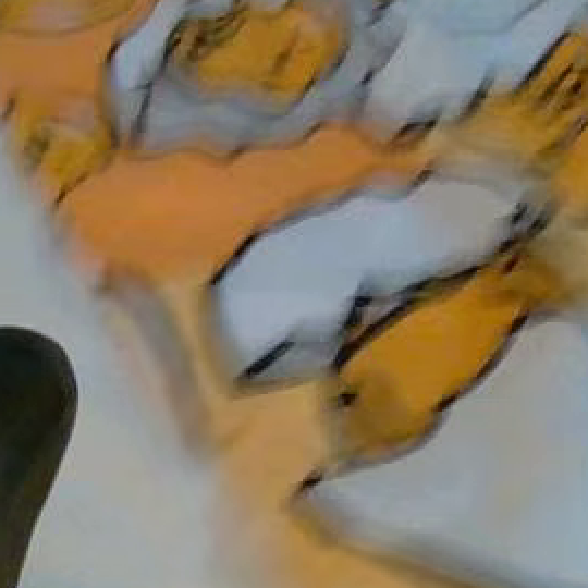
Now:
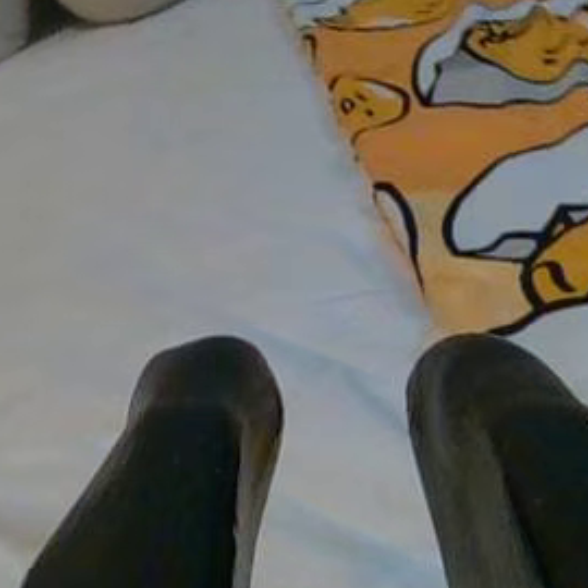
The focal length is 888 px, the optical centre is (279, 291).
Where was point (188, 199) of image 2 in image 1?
out of view
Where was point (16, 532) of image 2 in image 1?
out of view
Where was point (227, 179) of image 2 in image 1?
out of view
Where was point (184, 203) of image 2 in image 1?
out of view
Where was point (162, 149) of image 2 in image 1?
out of view
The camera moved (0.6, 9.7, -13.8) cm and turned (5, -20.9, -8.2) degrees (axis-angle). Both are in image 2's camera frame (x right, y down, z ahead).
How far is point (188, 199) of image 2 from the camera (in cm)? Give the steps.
Same point in image 1: out of view, so can't triangulate
Estimated depth ≈ 62.3 cm
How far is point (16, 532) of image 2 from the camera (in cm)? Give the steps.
Same point in image 1: out of view, so can't triangulate
Estimated depth ≈ 39.3 cm
